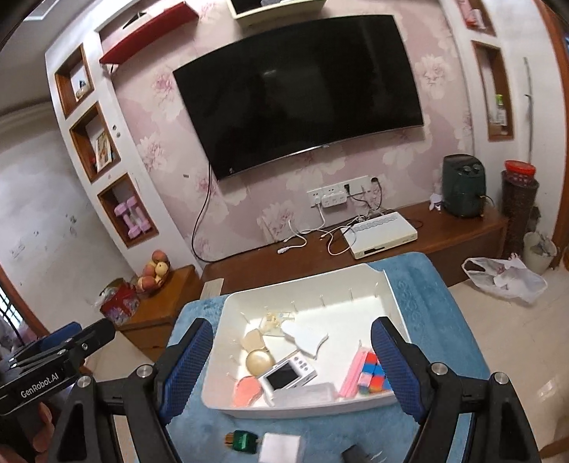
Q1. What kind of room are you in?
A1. You are in a living room with a wall-mounted TV and floral wallpaper.

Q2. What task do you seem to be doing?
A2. Sorting small items into a tray

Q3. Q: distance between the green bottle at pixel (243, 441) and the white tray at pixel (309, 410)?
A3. 4.5 inches.

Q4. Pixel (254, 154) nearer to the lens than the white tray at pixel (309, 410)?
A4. Nope.

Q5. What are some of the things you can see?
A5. TV, white tray, colourful cube, power strip, pink dumbbells

